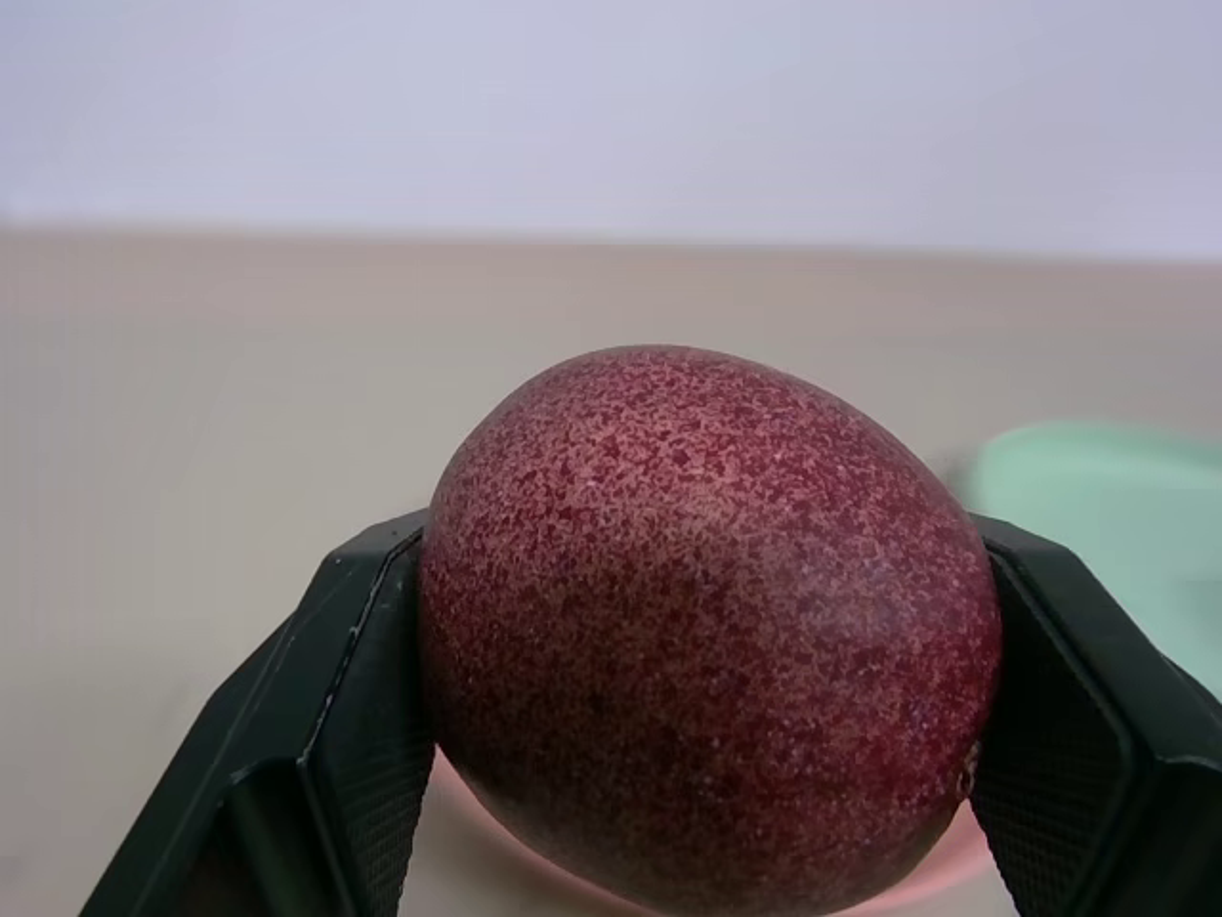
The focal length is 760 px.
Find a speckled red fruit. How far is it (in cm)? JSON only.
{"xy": [711, 625], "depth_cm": 6.3}
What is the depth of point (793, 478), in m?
0.066
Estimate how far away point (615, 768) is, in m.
0.065
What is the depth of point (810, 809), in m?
0.062
